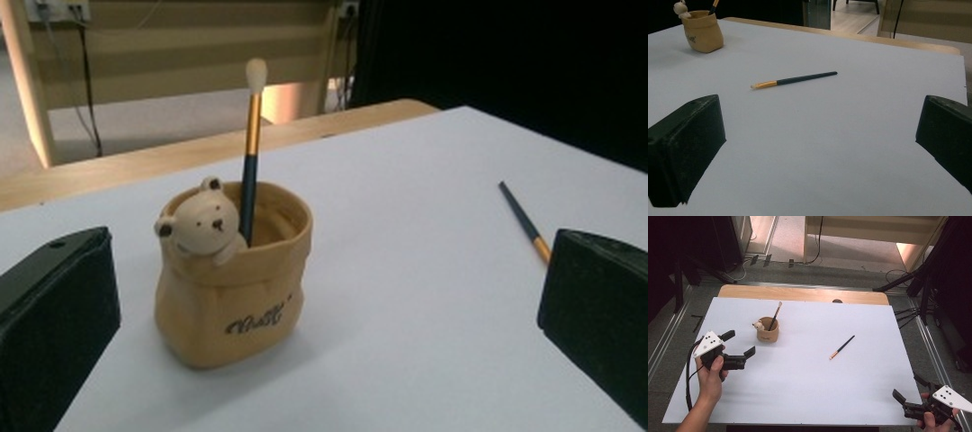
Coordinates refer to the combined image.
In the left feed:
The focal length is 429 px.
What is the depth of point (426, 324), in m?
0.273
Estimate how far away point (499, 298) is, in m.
0.300
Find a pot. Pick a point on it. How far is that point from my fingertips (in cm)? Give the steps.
Where the fingertips would meet: at (320, 242), depth ≈ 11.2 cm
Pot: at (231, 285), depth ≈ 20.0 cm
Ahead = object depth − fingertip depth = 20.0 − 11.2 = 8.8 cm
Right of the fingertips ≈ -3.4 cm
Down from the fingertips ≈ 2.2 cm
Straight-line distance = √(ahead² + right² + down²) = √(8.8² + (-3.4)² + 2.2²) = 9.7 cm
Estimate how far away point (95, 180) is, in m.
0.419
